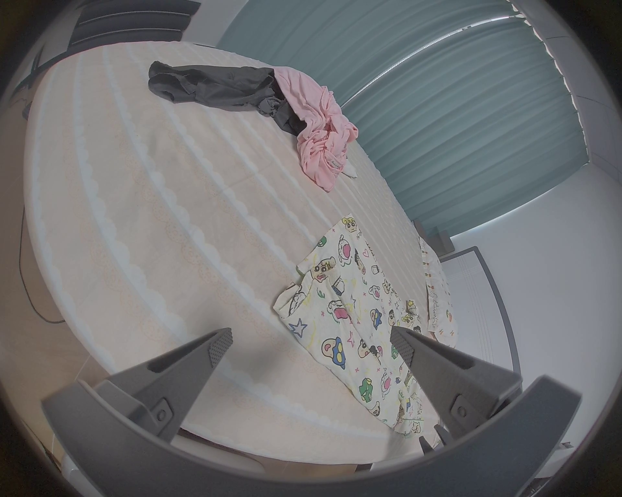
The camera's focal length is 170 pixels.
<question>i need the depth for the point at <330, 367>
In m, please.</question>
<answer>The camera is 0.210 m from the point at <330, 367>.</answer>
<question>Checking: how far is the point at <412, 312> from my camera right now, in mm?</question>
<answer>Maybe 482 mm.</answer>
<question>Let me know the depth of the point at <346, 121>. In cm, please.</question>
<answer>Estimated at 38.0 cm.</answer>
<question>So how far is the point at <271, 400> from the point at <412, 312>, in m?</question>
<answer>0.510 m</answer>
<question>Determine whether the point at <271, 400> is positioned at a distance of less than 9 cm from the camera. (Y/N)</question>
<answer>N</answer>
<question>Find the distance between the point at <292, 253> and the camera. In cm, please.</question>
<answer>Maybe 25.7 cm.</answer>
